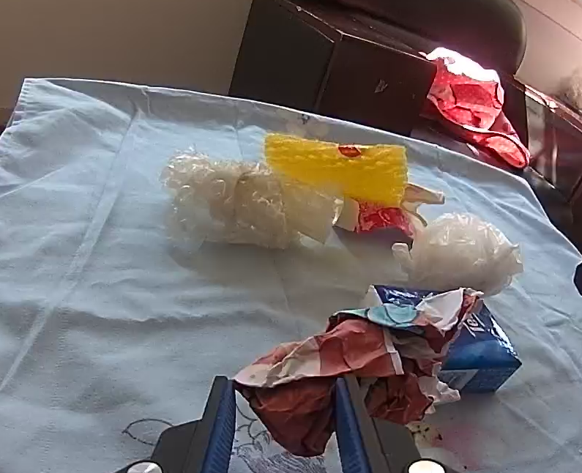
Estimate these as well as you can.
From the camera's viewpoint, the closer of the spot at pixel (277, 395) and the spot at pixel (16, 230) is the spot at pixel (277, 395).
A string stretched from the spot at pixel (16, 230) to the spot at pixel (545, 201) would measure 41 inches.
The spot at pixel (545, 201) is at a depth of 37 inches.
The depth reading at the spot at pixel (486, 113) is 42 inches.
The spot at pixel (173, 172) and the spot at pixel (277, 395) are 6 inches apart.
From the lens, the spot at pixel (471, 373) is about 8 inches away.
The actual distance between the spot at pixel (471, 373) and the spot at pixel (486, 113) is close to 42 inches.
